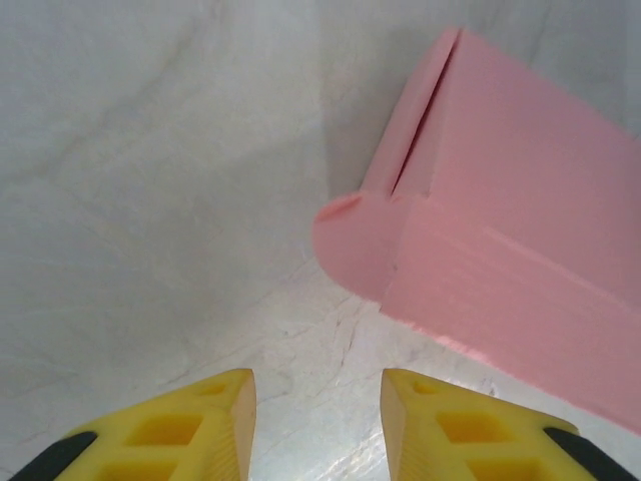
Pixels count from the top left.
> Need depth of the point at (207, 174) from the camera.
180 mm.
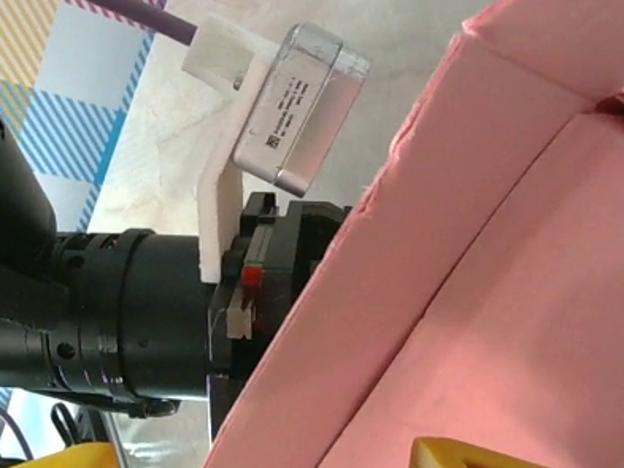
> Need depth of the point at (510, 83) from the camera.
88 mm.
